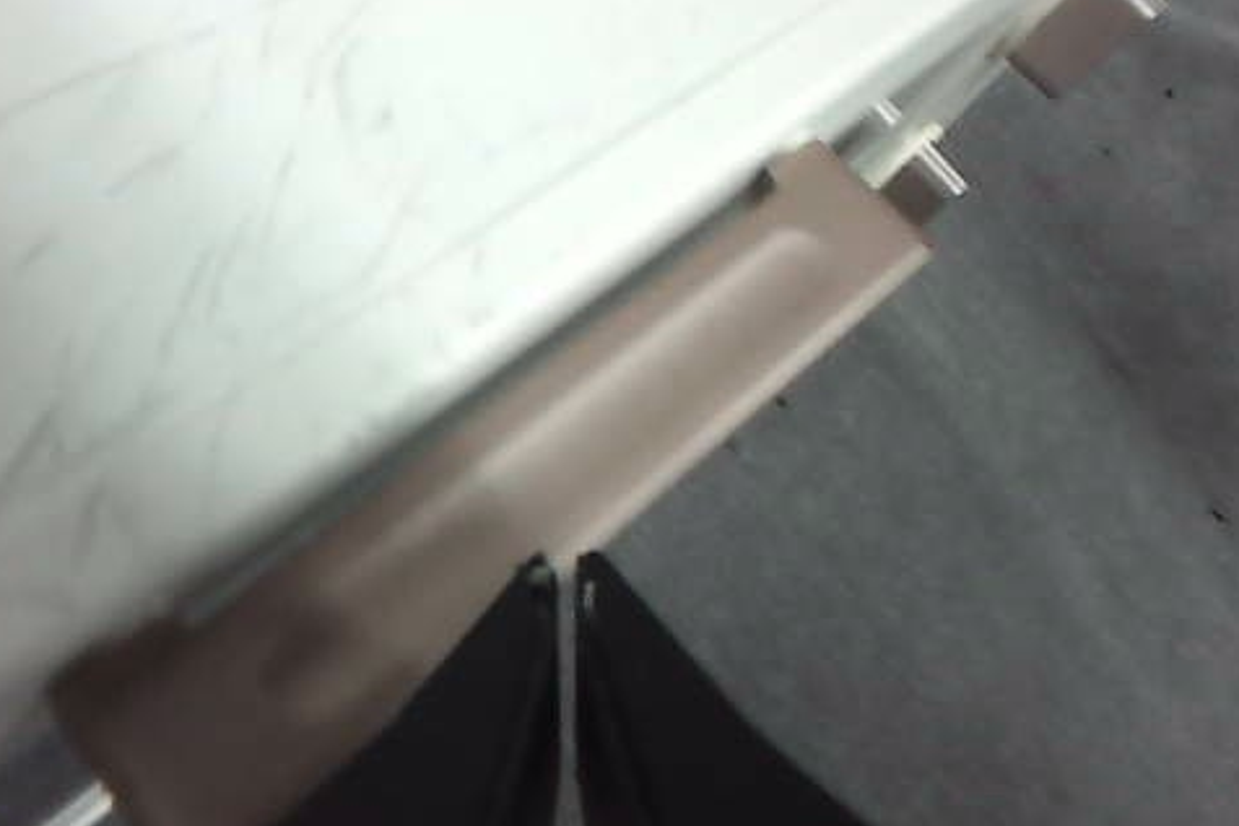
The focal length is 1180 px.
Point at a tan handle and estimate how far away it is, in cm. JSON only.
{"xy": [211, 723], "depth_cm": 12.9}
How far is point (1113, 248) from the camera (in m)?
0.46
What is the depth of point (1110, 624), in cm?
38.5
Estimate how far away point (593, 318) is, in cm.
16.4
